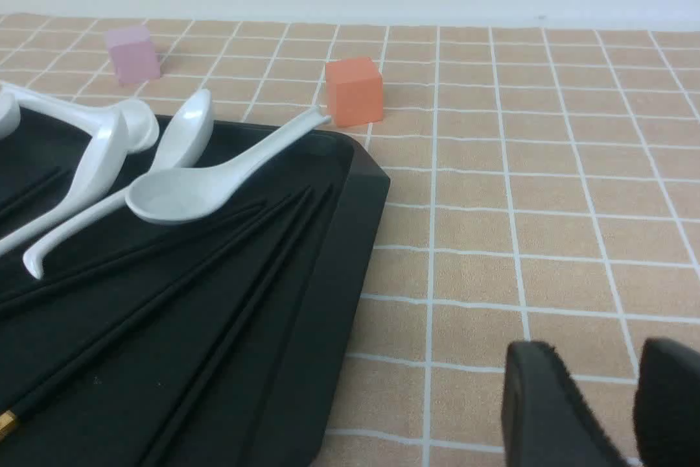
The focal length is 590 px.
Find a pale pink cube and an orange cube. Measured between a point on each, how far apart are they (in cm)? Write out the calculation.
Pale pink cube: pixel (132, 53), depth ≈ 52.8 cm
Orange cube: pixel (353, 91), depth ≈ 44.5 cm
Offset across the image ≈ 20.5 cm
Depth offset = 52.8 - 44.5 = 8.3 cm
Distance = √(offset across the image² + depth offset²) = √(20.5² + 8.3²) = 22.1 cm
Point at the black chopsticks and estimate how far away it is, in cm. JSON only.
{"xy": [190, 277], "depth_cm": 33.9}
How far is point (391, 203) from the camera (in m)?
0.395
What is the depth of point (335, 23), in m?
0.643
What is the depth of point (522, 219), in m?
0.376
